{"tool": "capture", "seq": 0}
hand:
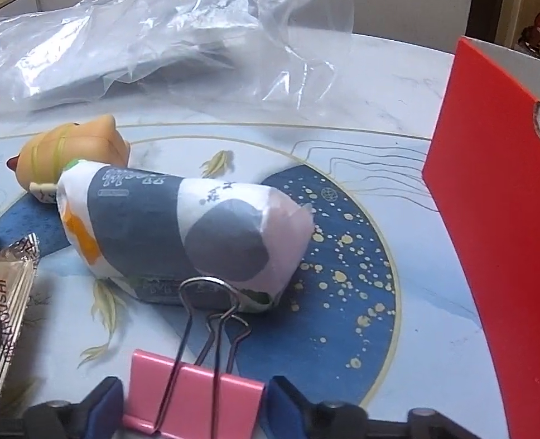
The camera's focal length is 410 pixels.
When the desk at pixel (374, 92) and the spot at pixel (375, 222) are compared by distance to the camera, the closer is the spot at pixel (375, 222).
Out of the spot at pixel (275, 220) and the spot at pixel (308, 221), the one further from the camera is the spot at pixel (308, 221).
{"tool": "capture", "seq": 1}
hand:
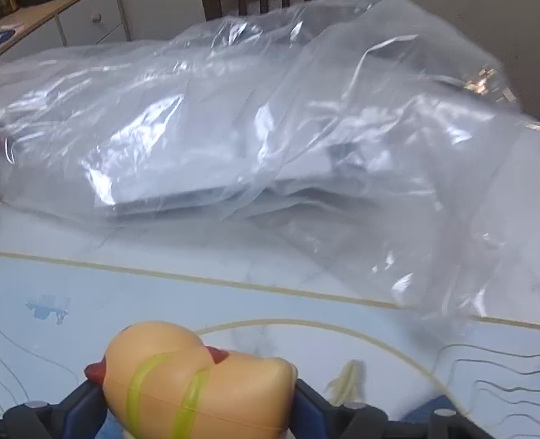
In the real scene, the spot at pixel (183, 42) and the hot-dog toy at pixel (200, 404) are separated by 34.4 cm, point to point.
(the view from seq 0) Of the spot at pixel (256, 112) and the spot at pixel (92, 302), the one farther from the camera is the spot at pixel (256, 112).
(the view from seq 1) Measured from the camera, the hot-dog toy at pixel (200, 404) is 10.2 cm away.
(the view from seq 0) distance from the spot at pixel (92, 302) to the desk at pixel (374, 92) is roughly 32.9 cm
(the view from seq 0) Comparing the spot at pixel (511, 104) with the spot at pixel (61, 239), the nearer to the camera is the spot at pixel (511, 104).
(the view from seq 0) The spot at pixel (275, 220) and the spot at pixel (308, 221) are 2.6 cm apart.
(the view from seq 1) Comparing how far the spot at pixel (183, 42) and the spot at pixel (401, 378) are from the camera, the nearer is the spot at pixel (401, 378).
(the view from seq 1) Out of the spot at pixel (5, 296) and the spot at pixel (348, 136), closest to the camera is the spot at pixel (348, 136).
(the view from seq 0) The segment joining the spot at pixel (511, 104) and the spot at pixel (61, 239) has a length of 25.6 cm.
